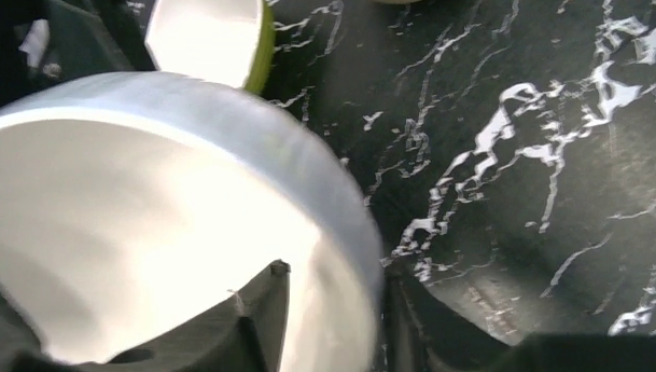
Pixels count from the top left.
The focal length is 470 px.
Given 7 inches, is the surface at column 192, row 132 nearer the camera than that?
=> yep
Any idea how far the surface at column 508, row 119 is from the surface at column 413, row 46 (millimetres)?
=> Estimated: 82 millimetres.
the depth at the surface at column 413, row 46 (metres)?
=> Roughly 0.317 metres.
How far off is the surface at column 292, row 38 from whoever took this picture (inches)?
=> 14.3 inches.
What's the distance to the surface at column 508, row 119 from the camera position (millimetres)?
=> I'd say 284 millimetres.
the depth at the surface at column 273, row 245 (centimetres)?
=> About 14.8 centimetres from the camera.
